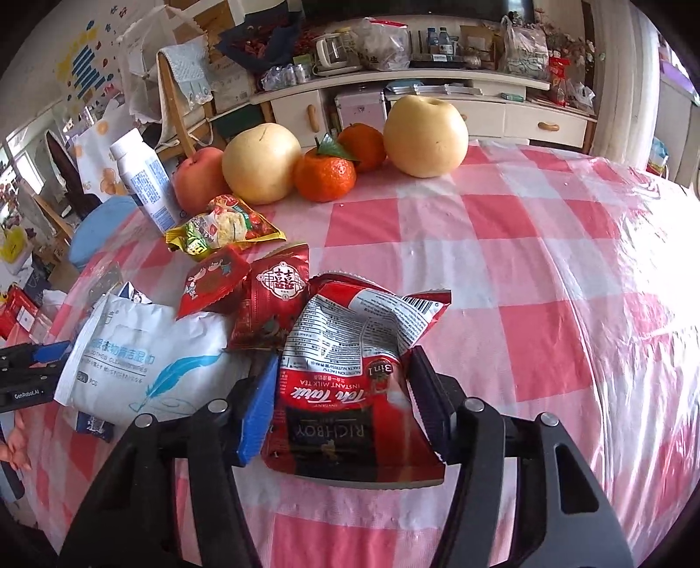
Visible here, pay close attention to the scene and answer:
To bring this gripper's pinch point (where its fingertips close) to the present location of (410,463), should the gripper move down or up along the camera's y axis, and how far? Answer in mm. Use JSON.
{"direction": "down", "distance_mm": 23}

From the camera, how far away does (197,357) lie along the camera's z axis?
12.3cm

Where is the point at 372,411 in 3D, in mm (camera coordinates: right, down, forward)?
(10, 46, 90)

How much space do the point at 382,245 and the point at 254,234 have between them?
0.099 m

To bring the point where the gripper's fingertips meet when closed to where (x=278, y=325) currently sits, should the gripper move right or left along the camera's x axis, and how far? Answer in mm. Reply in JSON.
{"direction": "left", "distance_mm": 36}

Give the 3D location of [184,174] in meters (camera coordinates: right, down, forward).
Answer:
(-0.170, -0.117, 0.229)

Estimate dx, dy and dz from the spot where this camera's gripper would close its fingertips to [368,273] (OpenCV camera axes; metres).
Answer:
(0.013, -0.044, 0.041)

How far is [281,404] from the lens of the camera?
3.78 inches

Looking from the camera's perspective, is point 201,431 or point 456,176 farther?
point 456,176

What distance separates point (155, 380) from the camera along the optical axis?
0.362 ft

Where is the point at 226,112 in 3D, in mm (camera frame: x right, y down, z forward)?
(-632, -916, 1106)

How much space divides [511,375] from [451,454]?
0.235 ft

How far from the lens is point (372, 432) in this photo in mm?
84

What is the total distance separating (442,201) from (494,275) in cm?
8.5

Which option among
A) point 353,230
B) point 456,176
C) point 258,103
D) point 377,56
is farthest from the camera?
point 258,103

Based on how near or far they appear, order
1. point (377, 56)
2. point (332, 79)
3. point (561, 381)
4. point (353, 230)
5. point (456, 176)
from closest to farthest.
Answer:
point (561, 381)
point (353, 230)
point (456, 176)
point (377, 56)
point (332, 79)

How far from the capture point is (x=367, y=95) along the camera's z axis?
0.954 m

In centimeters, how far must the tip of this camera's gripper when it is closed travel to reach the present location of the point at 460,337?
6.0

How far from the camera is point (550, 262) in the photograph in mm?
145

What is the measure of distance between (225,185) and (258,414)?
24.9cm

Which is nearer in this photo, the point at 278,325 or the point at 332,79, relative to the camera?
the point at 278,325

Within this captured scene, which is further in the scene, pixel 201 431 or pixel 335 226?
pixel 335 226

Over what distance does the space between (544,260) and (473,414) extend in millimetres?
139

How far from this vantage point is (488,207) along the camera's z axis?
19.1cm

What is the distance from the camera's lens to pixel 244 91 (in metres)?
1.064

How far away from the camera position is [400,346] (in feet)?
0.371

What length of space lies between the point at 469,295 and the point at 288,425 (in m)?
0.118
